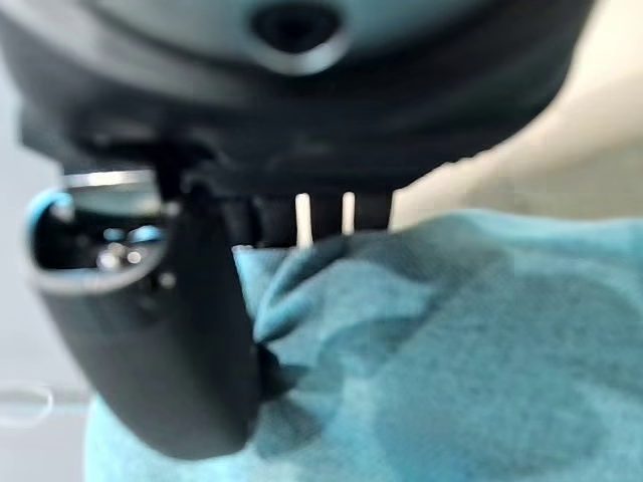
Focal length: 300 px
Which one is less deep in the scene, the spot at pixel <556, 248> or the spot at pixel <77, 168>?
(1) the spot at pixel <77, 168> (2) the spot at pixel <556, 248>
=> 1
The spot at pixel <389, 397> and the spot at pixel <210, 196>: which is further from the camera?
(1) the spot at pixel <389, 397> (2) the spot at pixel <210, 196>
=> 1
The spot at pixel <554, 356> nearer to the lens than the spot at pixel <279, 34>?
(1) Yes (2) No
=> 2
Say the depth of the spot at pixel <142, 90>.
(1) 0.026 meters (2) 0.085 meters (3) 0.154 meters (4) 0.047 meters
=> 4
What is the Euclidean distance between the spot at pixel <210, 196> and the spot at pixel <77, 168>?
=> 0.024 meters
